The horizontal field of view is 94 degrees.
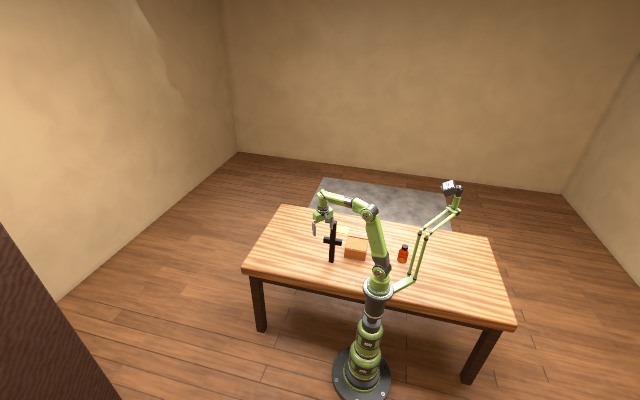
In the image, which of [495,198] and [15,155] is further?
[495,198]

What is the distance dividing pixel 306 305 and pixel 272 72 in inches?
136.16

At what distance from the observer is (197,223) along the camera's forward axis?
11.772 ft

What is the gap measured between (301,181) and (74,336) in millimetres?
3284

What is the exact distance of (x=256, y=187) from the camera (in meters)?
4.337

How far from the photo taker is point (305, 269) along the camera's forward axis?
1.978 meters

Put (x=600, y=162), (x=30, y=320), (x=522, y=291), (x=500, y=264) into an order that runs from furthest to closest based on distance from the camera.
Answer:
(x=600, y=162) → (x=500, y=264) → (x=522, y=291) → (x=30, y=320)

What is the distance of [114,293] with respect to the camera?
8.844 feet

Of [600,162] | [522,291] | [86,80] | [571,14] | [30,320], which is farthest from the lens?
[600,162]

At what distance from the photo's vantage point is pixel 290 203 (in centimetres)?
401.0

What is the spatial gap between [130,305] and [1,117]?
5.461 feet

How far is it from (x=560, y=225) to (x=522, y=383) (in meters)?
2.473

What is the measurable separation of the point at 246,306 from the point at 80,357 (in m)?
1.201

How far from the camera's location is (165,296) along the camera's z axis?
268.4 cm

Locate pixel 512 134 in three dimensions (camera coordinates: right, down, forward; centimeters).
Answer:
(267.4, -91.0, 415.2)

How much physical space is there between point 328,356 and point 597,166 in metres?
4.084

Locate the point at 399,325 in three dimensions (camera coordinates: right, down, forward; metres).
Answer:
(0.666, 1.051, 2.504)

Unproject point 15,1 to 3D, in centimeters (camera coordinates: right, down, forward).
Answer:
(-205.2, -133.8, 201.5)

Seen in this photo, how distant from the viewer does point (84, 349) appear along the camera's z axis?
64.05 inches

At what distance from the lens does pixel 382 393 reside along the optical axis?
2005 mm

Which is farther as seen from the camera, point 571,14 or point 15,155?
point 571,14

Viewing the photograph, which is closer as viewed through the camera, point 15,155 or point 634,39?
point 15,155

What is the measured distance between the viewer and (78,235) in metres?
2.701
